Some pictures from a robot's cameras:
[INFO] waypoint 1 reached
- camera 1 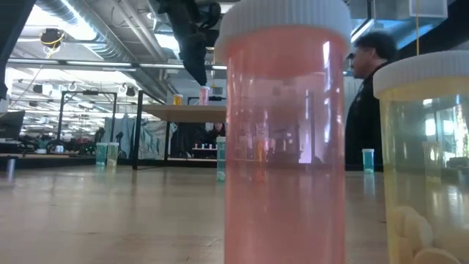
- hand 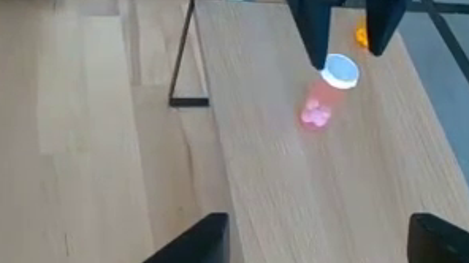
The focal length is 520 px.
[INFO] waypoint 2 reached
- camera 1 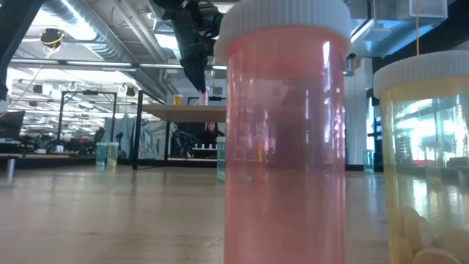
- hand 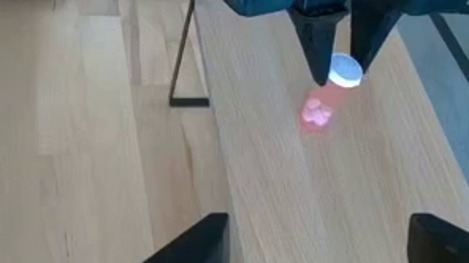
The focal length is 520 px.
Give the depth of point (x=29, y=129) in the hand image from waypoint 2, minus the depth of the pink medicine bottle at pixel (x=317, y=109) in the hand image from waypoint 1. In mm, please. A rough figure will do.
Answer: 126
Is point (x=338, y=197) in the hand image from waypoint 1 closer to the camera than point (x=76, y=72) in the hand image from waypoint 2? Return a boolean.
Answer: true
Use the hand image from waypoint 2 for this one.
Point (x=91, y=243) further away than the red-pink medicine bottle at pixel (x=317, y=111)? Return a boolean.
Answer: true
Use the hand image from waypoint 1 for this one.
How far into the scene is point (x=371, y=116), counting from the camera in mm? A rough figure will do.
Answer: 419
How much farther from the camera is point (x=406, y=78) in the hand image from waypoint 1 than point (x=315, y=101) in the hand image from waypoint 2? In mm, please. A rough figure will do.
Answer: 64
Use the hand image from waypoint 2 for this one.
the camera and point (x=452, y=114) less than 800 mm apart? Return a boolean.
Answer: false
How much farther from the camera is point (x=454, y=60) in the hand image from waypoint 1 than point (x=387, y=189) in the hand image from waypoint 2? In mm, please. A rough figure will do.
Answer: 1743
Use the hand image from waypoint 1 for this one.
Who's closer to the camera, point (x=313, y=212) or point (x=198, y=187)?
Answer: point (x=313, y=212)
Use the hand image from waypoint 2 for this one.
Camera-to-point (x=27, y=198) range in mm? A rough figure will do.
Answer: 470
